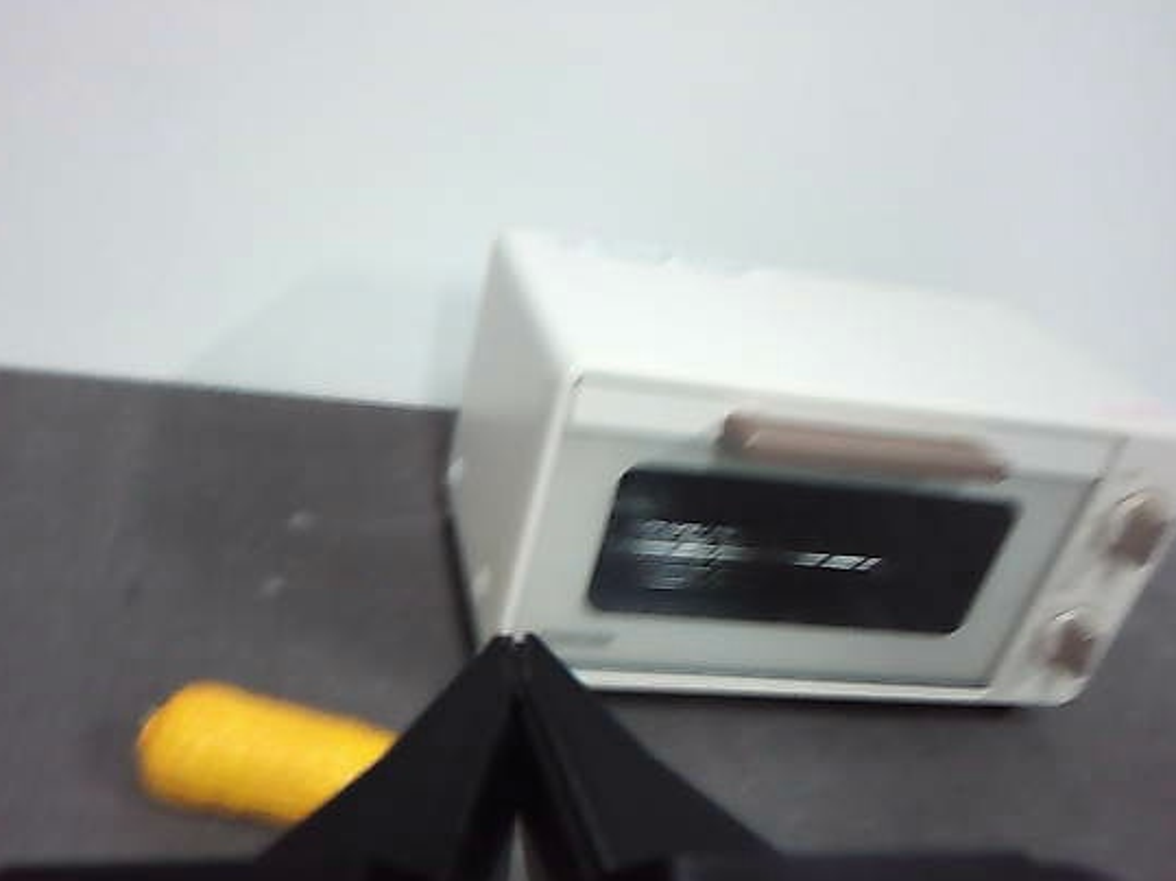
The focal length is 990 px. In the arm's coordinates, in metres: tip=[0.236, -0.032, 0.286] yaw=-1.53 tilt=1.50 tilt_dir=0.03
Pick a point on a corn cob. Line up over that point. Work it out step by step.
Corn cob: pixel (245, 749)
Spot straight below the gripper: below the image
Error right in the image: about -0.070 m
Error up in the image: about 0.235 m
Image right, in the arm's axes = (cos(yaw), sin(yaw)) = (cos(-1.53), sin(-1.53)) = (0.041, -0.999)
Image up, in the arm's axes = (-sin(yaw), cos(yaw)) = (0.999, 0.041)
Move = error right * image right + error up * image up = -0.070 * (0.041, -0.999) + 0.235 * (0.999, 0.041) = (0.232, 0.080) m
Goal = tip + move = (0.236, -0.032) + (0.232, 0.080) = (0.468, 0.048) m
Length of the move = sqrt(0.232^2 + 0.080^2) = 0.245 m
Lined up before the move (within 0.02 m)? 0.245 >= 0.02, so no
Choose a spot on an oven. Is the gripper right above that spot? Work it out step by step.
Oven: pixel (542, 467)
Spot straight below the gripper: below the image
Error right in the image: about 0.035 m
Error up in the image: about 0.317 m
Image right, in the arm's axes = (cos(yaw), sin(yaw)) = (cos(-1.53), sin(-1.53)) = (0.041, -0.999)
Image up, in the arm's axes = (-sin(yaw), cos(yaw)) = (0.999, 0.041)
Move = error right * image right + error up * image up = 0.035 * (0.041, -0.999) + 0.317 * (0.999, 0.041) = (0.318, -0.022) m
Goal = tip + move = (0.236, -0.032) + (0.318, -0.022) = (0.554, -0.054) m
Length of the move = sqrt(0.318^2 + (-0.022)^2) = 0.319 m
Lined up (within 0.02 m)? 0.319 >= 0.02, so no
